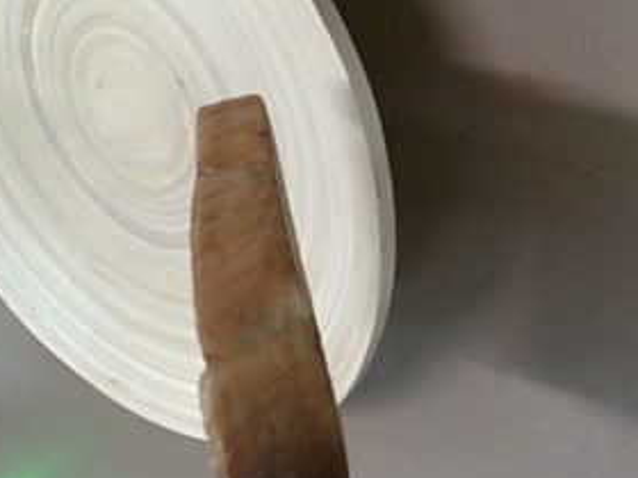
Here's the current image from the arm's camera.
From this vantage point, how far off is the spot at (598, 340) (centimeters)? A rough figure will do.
30 cm.
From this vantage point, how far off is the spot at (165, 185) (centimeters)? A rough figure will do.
38 cm.
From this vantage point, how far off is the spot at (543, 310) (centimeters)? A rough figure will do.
31 cm.
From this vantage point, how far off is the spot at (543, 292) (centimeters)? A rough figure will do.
30 cm.
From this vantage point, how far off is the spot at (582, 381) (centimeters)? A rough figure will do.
31 cm.
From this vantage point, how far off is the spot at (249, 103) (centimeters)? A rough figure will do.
18 cm.
